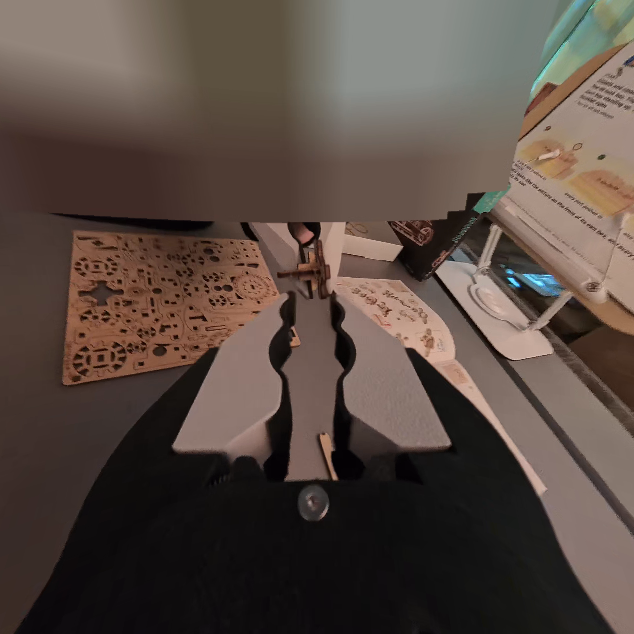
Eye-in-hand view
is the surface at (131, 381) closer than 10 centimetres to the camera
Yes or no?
no
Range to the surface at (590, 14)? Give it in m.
About 2.724 metres.
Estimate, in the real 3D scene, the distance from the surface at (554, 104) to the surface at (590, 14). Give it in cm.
440.9 centimetres
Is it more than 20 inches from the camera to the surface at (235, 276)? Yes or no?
no
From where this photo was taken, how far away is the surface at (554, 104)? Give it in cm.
About 37.5 centimetres from the camera.
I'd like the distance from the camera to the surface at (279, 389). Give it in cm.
Estimated at 7.8 centimetres.
